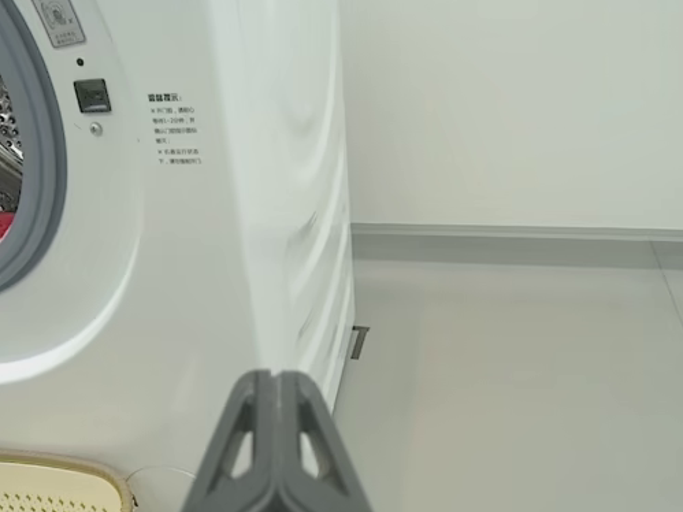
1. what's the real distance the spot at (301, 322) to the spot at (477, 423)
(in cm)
Somewhere around 32.3 cm.
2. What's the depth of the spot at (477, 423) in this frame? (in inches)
Roughly 32.4 in from the viewpoint.
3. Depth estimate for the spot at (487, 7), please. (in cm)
Its depth is about 94.4 cm.
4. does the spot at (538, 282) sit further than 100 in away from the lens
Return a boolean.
false
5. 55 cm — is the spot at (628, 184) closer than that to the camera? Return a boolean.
false
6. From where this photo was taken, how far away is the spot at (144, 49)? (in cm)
Looks like 40.3 cm.
